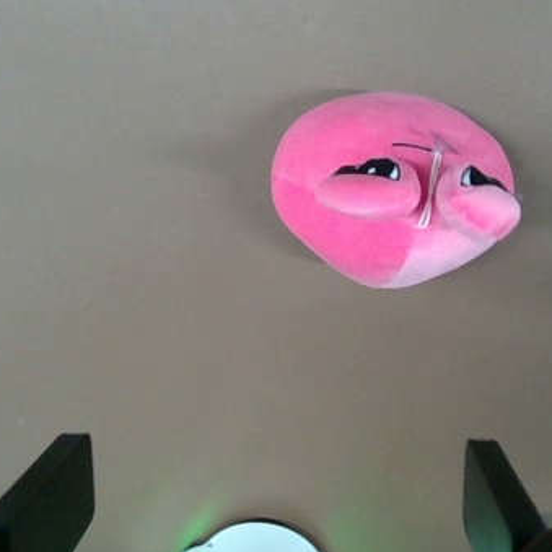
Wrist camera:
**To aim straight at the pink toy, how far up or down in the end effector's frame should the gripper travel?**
up 7.7 centimeters

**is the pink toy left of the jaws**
no

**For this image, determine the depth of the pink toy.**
36.6 centimeters

